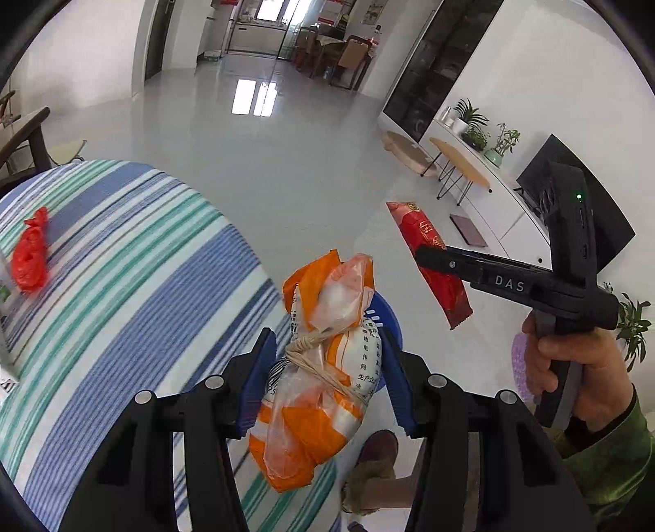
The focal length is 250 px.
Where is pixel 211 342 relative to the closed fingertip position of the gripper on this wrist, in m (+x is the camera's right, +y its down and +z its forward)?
(-0.084, 0.015, 0.035)

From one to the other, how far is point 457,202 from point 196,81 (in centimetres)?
279.7

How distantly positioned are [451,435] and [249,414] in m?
0.063

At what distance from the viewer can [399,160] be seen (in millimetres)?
1776

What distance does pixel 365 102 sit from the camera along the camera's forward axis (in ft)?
9.216

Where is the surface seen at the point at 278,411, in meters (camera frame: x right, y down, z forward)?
(-0.017, 0.049, 0.079)

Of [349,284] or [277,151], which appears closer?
[349,284]

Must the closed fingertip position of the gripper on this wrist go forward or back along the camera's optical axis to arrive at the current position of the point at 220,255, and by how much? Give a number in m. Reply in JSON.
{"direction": "forward", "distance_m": 0.080}

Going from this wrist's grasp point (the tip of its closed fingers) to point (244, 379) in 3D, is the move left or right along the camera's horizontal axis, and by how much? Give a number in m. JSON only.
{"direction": "left", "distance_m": 0.028}

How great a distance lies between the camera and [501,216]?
1.378 m

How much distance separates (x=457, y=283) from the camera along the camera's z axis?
197 mm

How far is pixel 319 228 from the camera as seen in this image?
3.316 ft

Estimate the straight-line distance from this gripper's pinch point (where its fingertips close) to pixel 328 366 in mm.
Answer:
39

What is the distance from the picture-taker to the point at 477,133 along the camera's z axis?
5.011 feet

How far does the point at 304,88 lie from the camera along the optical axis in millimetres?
2400

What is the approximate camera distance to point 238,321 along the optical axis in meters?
0.183

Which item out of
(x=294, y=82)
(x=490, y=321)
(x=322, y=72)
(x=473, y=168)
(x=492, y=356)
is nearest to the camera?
(x=492, y=356)

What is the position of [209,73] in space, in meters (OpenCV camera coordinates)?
(-1.412, -2.422, 2.041)

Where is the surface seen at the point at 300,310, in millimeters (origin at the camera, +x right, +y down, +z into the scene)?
(-11, 15, 105)

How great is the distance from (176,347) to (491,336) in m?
1.276

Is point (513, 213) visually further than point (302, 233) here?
Yes

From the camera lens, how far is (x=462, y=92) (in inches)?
59.57

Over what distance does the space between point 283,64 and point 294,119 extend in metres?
2.899

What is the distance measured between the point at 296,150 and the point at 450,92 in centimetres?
157.7

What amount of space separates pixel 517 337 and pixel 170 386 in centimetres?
153.5

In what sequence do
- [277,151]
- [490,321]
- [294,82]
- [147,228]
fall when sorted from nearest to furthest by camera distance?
1. [147,228]
2. [490,321]
3. [277,151]
4. [294,82]
